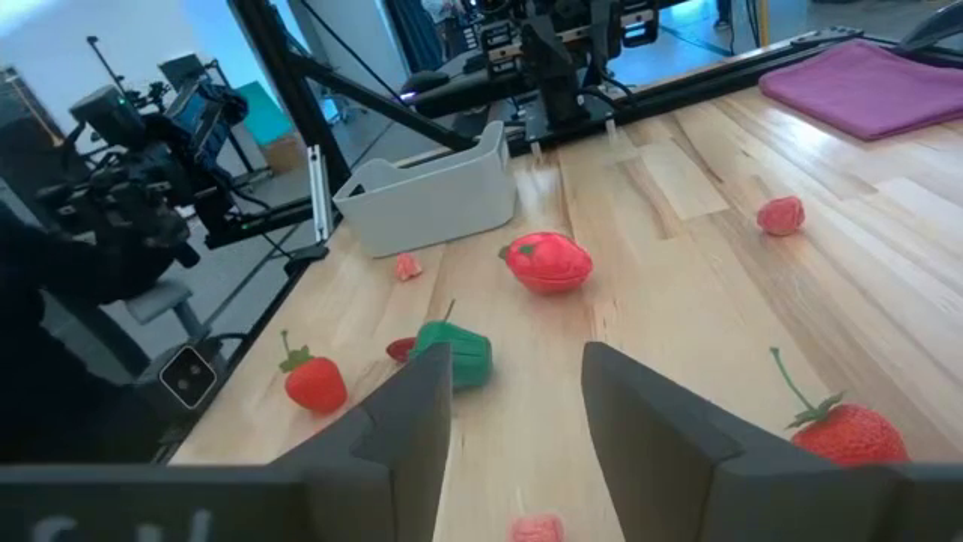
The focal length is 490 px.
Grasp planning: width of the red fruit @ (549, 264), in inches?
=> Probably around 2.0 in.
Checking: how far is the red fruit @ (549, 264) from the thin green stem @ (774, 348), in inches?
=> I'd say 6.1 in.
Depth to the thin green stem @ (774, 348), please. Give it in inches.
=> Roughly 10.9 in.
